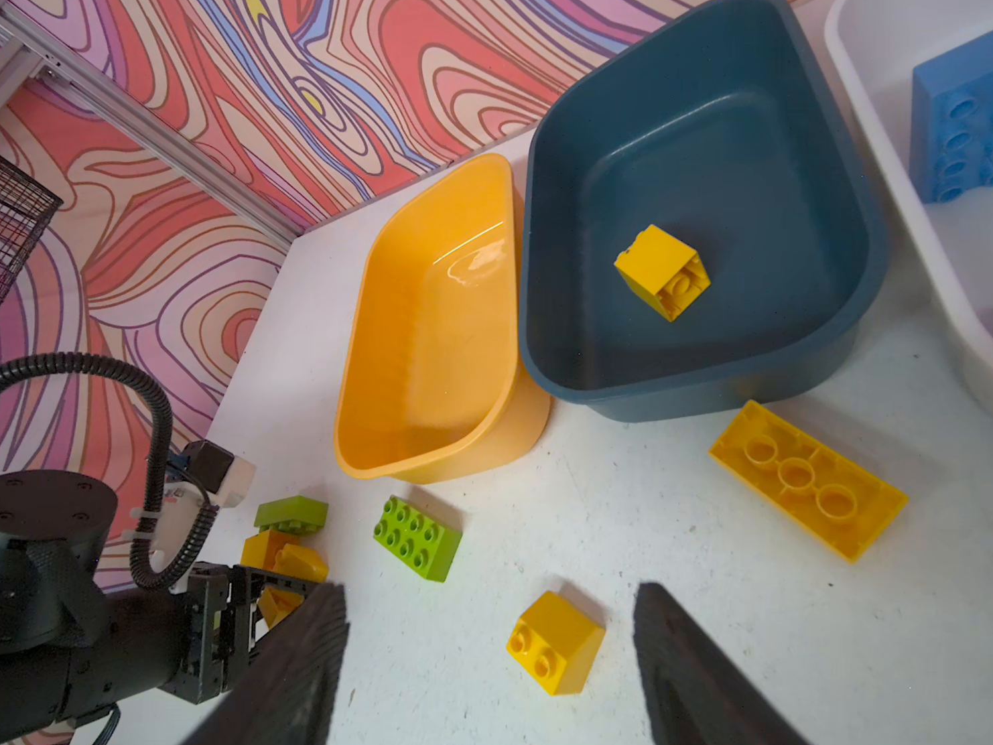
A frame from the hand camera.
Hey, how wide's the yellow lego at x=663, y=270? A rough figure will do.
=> From the image, the width of the yellow lego at x=663, y=270 is estimated at 5 centimeters.
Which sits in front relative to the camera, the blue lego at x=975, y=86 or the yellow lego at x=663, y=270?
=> Looking at the blue lego at x=975, y=86 and the yellow lego at x=663, y=270, the camera sits closer to the blue lego.
